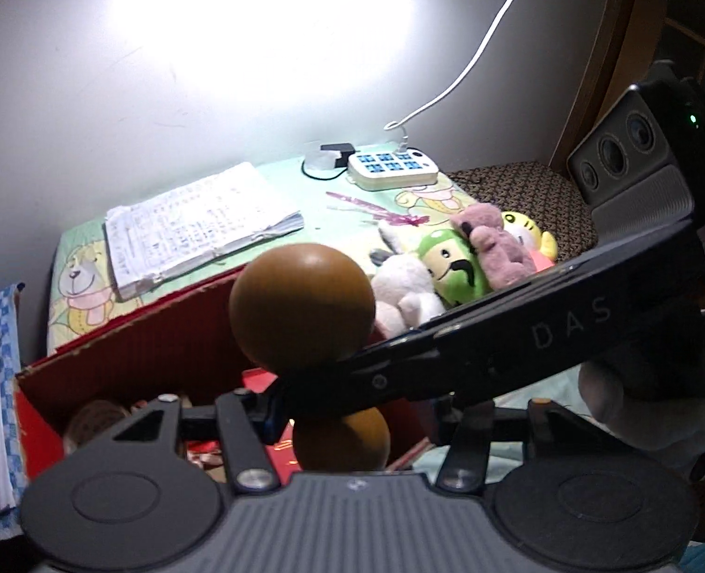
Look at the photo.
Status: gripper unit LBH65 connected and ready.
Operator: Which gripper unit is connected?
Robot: LBH65
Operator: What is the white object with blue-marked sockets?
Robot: A power strip
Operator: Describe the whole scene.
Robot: A black gripper holds a smooth, rounded brown object above an open red box. Behind it, a stack of written pages, a power strip and several plush toys sit on a pale green surface with cartoon prints. A bright light shines on the plain wall at the back.
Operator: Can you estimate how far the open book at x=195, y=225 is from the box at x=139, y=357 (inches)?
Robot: Approximately 10.4 in
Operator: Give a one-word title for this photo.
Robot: Gripping
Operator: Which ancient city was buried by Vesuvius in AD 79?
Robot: Pompeii
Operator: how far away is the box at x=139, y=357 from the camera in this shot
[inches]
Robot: Approximately 9.9 in
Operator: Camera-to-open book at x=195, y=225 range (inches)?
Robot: Approximately 18.3 in
